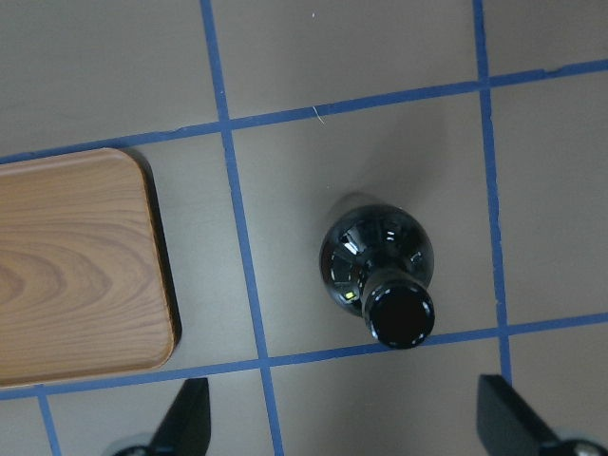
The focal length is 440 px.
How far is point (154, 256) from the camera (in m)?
0.422
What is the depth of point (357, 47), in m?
0.390
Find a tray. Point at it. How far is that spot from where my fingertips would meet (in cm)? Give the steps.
Where the fingertips would meet: at (340, 387), depth ≈ 16.0 cm
Tray: at (66, 265), depth ≈ 42.5 cm
Ahead = object depth - fingertip depth = 42.5 - 16.0 = 26.5 cm
Right of the fingertips ≈ -24.5 cm
Down from the fingertips ≈ -2.1 cm
Total distance = √(ahead² + right² + down²) = √(26.5² + (-24.5)² + (-2.1)²) = 36.2 cm
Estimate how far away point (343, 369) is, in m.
0.438
